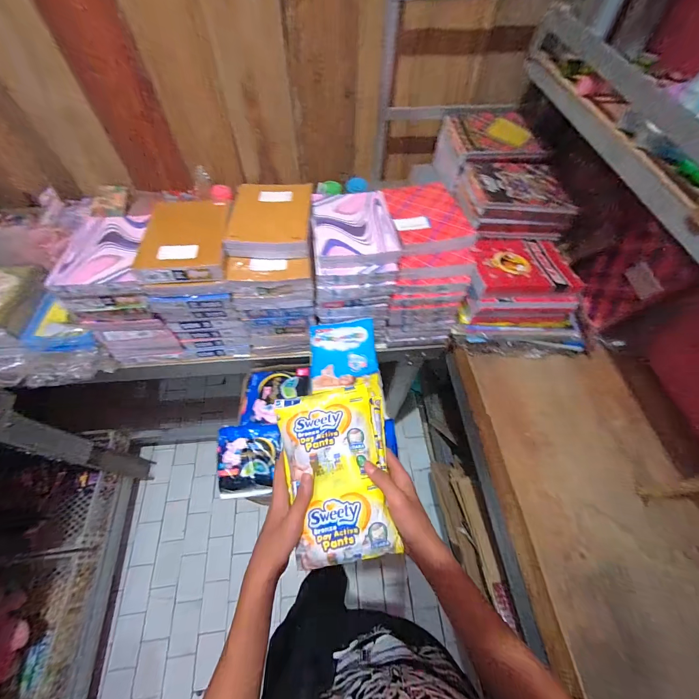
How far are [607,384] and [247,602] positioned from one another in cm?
91.4

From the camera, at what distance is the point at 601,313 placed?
82.2 centimetres

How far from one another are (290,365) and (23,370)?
56.0 cm

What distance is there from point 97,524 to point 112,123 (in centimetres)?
129.8

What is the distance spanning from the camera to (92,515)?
104.9 cm

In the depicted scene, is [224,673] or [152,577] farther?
[152,577]

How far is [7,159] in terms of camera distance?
3.262 ft

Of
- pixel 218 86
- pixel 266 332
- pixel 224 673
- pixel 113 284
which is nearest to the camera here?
pixel 224 673

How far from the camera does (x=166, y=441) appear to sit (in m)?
1.39

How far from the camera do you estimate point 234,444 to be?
61.0cm

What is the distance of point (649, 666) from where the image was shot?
0.54 m

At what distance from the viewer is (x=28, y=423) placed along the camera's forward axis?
2.737 feet

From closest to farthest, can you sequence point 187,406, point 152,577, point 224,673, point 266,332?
1. point 224,673
2. point 266,332
3. point 152,577
4. point 187,406

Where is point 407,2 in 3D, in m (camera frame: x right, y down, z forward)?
(0.144, -0.866, 0.780)

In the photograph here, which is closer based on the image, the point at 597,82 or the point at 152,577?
the point at 597,82

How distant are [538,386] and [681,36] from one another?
0.93m

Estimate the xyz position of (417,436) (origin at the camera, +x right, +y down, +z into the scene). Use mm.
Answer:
(321, 417, 1485)

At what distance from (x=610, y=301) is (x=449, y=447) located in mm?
674

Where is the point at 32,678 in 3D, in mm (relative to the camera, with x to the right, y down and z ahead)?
(-912, 948, 884)

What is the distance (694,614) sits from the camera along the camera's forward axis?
56.8cm

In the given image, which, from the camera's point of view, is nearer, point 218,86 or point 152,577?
point 218,86

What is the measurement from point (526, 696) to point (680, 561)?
21.38 inches

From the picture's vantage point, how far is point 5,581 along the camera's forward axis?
3.046 feet
